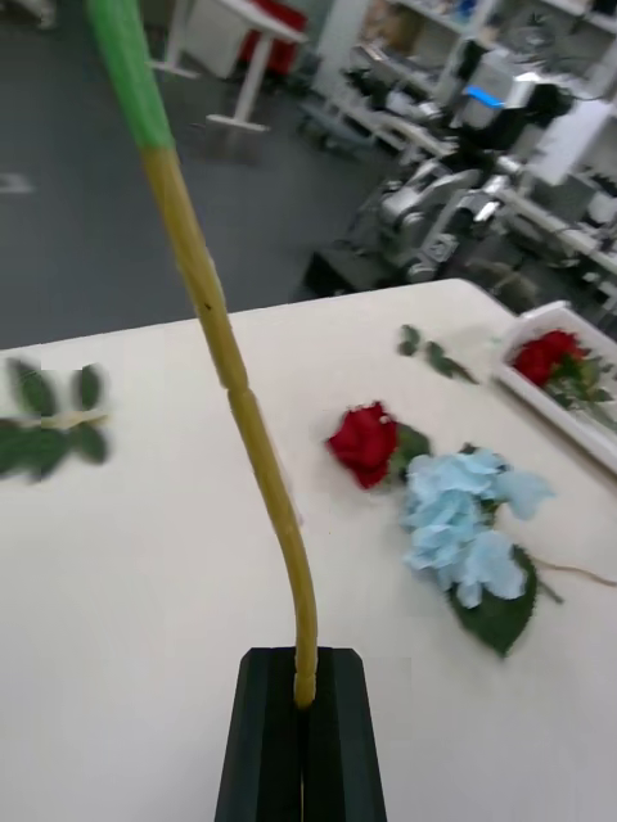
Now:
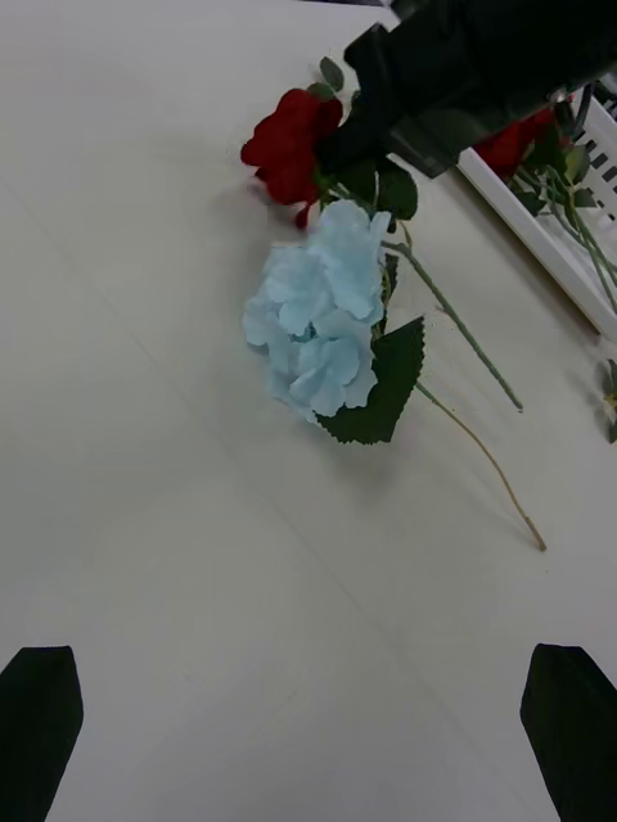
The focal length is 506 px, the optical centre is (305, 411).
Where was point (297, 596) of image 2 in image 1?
[462, 666]
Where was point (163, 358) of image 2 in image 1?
[356, 516]
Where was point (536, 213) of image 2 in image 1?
[568, 409]
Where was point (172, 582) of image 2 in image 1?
[389, 648]
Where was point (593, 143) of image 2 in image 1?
[599, 356]
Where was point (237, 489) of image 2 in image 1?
[412, 596]
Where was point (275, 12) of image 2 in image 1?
[369, 299]
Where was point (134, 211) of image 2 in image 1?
[323, 430]
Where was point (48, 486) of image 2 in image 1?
[315, 587]
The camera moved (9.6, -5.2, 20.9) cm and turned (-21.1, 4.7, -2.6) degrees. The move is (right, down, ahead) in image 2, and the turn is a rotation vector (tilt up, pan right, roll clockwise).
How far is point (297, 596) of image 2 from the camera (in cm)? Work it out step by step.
Match in image 1: (462, 666)
Lens distortion: small
Without the rotation = (462, 666) rotated by (21.1, -4.7, 2.6) degrees = (397, 463)
Shift in y = 463 - 596 = -133 px
Pixels from centre = 463 - 411 = 52 px
Depth = (focal length * move down - pixels from centre * move ahead) / shift = (506 * (-5.2) - 52 * 20.9) / (-133) = (-2631.2 - 1086.8) / (-133) = -3718 / (-133) = 28.0 cm
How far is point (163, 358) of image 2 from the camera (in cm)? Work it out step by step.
Match in image 1: (356, 516)
Lens distortion: small
Without the rotation = (356, 516) rotated by (21.1, -4.7, 2.6) degrees = (313, 329)
Shift in x = 313 - 163 = 150 px
Pixels from centre = 313 - 305 = 8 px
Depth = (focal length * move right - pixels from centre * move ahead) / shift = (506 * 9.6 - 8 * 20.9) / 150 = (4857.6 - 167.2) / 150 = 4690.4 / 150 = 31.3 cm
